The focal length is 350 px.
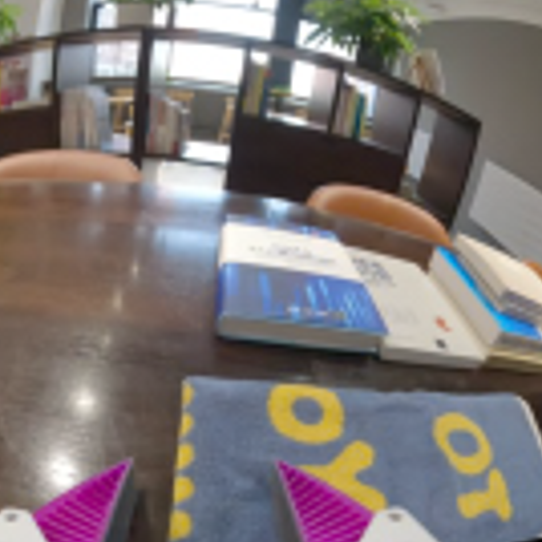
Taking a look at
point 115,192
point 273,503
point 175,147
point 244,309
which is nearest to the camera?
point 273,503

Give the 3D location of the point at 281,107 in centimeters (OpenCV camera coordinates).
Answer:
(25.3, -245.4, 490.4)

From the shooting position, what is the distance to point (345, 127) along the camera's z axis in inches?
53.90

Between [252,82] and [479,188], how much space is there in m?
3.068

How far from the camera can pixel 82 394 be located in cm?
20.7

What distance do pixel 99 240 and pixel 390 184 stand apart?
4.378 ft

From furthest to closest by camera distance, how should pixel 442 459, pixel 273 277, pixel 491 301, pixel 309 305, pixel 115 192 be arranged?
pixel 115 192 > pixel 491 301 > pixel 273 277 > pixel 309 305 > pixel 442 459

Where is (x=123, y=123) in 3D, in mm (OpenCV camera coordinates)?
(-1716, -1916, 3879)

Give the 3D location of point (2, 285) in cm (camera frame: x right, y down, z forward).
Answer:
(-26.6, 0.5, 28.1)

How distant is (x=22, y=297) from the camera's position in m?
0.275

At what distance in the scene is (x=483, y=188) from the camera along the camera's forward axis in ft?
10.390

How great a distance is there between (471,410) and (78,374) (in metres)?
0.328

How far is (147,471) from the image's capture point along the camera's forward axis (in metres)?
0.173

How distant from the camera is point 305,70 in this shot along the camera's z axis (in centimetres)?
498.5

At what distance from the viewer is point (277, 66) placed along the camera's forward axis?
4839 mm

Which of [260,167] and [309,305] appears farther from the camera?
[260,167]

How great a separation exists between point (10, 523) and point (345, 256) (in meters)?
0.412

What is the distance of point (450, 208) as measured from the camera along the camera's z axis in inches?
63.07

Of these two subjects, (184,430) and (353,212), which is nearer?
(184,430)

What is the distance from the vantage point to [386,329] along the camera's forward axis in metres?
0.311

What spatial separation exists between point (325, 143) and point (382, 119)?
0.557 meters

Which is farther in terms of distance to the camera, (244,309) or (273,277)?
(273,277)

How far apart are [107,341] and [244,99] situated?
4.092 ft
